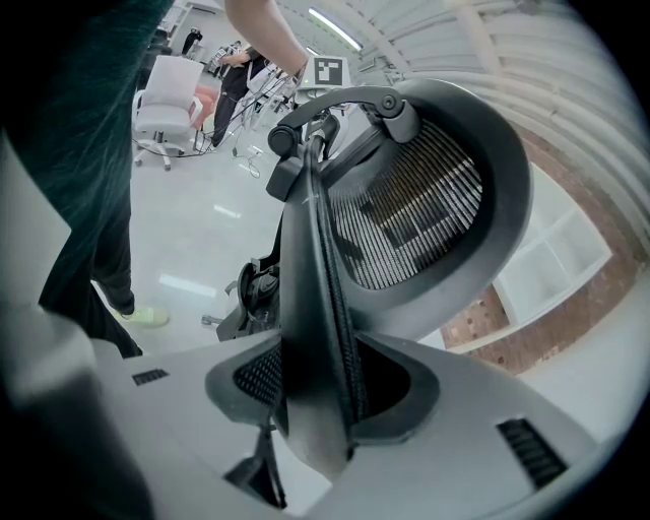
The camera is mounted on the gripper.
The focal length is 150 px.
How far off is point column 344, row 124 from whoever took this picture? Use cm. Its depth is about 23.8 cm.
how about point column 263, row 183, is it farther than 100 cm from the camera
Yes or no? Yes
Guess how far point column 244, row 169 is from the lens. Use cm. 157.7 cm or so.
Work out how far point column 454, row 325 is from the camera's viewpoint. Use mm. Its depth is about 783 mm.
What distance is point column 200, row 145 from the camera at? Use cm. Estimated at 123.4 cm.
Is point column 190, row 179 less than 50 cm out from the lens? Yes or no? No
